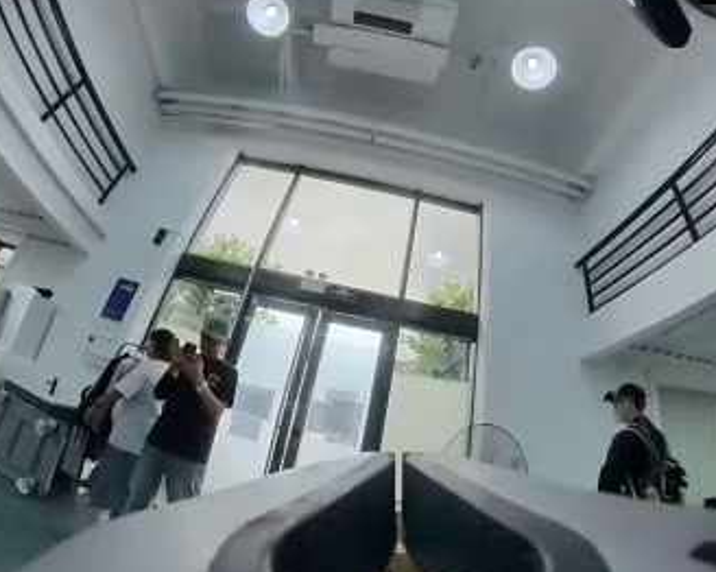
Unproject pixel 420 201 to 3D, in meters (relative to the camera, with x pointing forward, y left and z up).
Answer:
(4.335, -0.836, 1.152)

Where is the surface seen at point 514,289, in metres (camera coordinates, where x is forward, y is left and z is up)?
(3.556, -1.809, -0.039)

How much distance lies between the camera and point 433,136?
386.1 cm

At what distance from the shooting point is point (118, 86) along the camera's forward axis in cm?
324.7

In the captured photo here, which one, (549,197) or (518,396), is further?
(549,197)

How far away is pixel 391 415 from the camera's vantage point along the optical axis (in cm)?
309.6

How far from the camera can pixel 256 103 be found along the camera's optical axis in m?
3.917

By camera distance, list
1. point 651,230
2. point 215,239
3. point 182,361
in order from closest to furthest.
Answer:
1. point 182,361
2. point 651,230
3. point 215,239

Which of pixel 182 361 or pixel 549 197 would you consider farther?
pixel 549 197

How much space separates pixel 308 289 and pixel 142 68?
12.150 feet

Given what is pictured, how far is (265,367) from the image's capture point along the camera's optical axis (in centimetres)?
322.7

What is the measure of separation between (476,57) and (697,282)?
3.707 m

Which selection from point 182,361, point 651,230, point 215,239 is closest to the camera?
point 182,361

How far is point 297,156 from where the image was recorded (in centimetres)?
430.4

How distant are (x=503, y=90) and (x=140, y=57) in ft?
16.072

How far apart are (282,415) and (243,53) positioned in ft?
16.223

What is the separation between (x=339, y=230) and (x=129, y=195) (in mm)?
2727

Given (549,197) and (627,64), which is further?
(549,197)

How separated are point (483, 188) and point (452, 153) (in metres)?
0.655

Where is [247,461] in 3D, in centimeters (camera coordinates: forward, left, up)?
(281.7, 105.1, -163.0)

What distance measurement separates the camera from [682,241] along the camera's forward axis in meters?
2.186

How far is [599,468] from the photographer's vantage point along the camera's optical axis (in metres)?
2.654

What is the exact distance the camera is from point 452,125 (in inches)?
176.55
